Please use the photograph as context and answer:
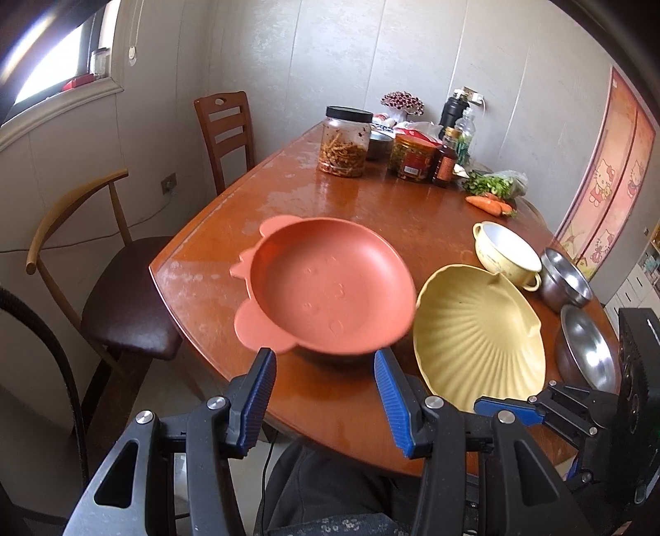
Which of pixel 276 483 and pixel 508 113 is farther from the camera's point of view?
pixel 508 113

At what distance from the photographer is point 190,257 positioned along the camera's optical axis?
256 mm

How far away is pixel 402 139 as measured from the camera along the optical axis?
0.48m

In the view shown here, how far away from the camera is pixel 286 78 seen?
93.9cm

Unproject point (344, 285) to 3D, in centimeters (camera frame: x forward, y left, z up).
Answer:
(22.7, -1.5, 0.2)

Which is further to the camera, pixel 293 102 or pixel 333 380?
pixel 293 102

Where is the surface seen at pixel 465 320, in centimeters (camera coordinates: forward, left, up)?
(21.2, -13.0, -3.1)

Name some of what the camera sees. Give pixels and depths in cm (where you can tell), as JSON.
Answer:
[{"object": "cream handled bowl", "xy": [505, 254]}, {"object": "orange plate", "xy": [330, 289], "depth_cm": 22.2}, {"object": "jar", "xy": [413, 159], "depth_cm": 48.8}, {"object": "pink panel", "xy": [611, 182]}, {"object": "counter", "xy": [371, 206], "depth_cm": 39.3}]

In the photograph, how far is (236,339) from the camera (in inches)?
7.66

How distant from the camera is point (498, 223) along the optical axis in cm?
46.5

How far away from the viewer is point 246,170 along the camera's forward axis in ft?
4.29

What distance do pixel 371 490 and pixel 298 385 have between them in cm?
27.2

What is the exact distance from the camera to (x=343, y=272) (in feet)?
0.78

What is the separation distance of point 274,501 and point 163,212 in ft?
4.14

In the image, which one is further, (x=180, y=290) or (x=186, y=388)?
(x=186, y=388)

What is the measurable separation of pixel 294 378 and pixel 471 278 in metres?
0.19

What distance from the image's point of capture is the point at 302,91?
39.03 inches

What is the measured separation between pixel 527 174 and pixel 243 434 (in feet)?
5.74
